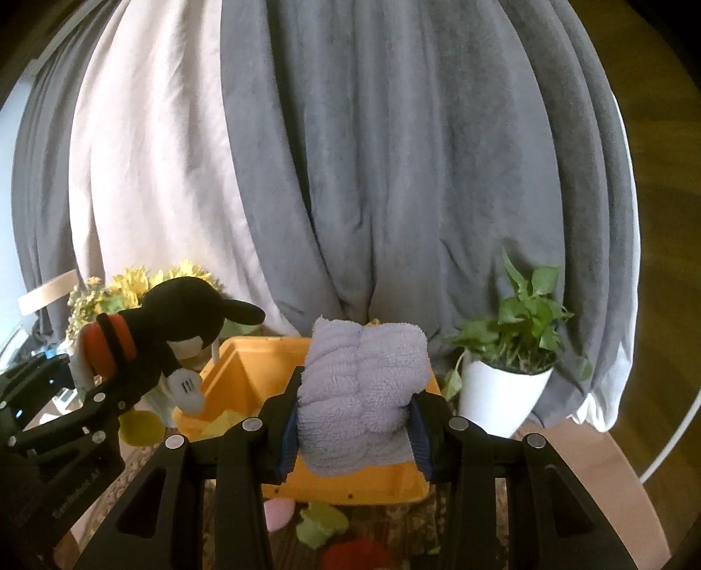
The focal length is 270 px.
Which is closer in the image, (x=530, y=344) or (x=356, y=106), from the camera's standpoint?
(x=530, y=344)

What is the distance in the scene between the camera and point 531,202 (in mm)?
302

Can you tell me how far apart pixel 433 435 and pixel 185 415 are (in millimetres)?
271

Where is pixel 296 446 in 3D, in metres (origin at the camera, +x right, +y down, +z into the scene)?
(-0.021, 0.051, 0.084)

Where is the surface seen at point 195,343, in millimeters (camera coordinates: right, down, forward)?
(-97, 26, 143)

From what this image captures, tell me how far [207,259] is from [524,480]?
1.581ft

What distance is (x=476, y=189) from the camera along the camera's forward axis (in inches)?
14.08

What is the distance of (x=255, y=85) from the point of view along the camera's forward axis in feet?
0.930

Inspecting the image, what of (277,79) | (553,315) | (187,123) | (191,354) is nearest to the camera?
(191,354)

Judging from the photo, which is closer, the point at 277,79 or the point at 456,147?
the point at 277,79

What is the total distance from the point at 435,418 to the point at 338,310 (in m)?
0.386

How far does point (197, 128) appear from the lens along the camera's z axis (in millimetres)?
347

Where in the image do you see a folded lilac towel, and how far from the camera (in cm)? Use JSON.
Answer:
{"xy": [363, 390], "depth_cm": 9.2}

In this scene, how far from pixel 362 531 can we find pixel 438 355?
13.86 inches

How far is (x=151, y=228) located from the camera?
0.399 m

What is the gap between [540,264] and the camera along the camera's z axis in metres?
0.327

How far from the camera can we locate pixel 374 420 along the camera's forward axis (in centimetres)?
8.8

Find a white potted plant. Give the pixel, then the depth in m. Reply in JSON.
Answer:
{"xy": [503, 390], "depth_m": 0.293}

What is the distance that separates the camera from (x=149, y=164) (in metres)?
0.348
